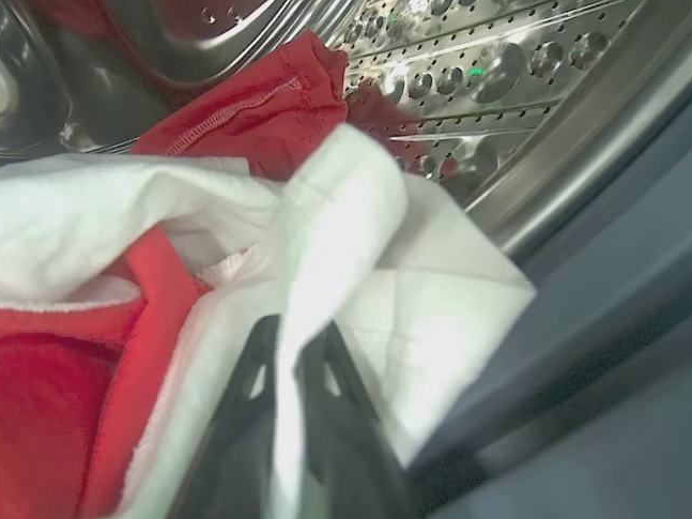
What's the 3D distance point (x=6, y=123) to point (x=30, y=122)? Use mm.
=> Approx. 14 mm.
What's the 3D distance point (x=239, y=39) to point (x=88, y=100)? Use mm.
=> Approx. 107 mm.
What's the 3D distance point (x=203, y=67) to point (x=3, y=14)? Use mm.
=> Approx. 120 mm.
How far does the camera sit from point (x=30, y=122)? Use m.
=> Approx. 0.318 m.
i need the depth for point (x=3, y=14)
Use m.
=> Approx. 0.277 m.
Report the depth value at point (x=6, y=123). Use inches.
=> Approx. 12.2 in.
